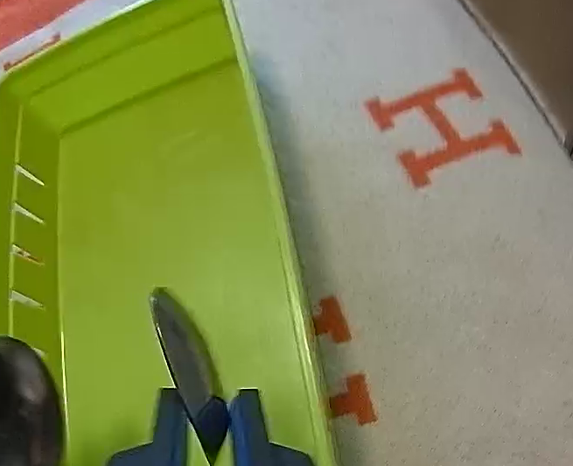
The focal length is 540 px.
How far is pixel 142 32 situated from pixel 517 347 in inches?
7.70

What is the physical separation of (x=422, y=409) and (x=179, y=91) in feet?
0.57

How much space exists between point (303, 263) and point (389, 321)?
0.125 ft

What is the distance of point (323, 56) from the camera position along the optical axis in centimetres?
23.0

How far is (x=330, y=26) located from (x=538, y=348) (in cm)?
16.4

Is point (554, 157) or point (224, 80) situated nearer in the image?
point (554, 157)

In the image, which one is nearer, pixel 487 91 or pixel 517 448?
pixel 517 448

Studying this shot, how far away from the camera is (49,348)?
19.7cm

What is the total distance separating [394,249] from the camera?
186 mm

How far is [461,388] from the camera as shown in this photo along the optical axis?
0.530 ft

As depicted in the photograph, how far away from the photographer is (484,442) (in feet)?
0.50

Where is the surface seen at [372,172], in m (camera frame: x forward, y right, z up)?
(0.201, 0.033, 0.023)

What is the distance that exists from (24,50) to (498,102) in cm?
28.1

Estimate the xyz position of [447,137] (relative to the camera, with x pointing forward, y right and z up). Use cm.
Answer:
(19.8, 6.2, 3.7)

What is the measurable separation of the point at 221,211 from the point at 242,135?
0.117 feet

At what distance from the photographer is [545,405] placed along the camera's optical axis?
15.2 cm

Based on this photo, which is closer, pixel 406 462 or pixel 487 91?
pixel 406 462

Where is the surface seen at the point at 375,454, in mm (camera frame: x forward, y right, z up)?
(160, 30, -69)

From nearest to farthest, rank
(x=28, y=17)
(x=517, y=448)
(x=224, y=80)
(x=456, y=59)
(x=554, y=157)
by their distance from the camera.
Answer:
(x=517, y=448), (x=554, y=157), (x=456, y=59), (x=224, y=80), (x=28, y=17)

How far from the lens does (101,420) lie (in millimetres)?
189

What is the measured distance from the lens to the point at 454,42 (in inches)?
8.55

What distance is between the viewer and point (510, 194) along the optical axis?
0.18m

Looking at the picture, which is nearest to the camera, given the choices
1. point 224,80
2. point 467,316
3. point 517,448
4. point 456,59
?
point 517,448
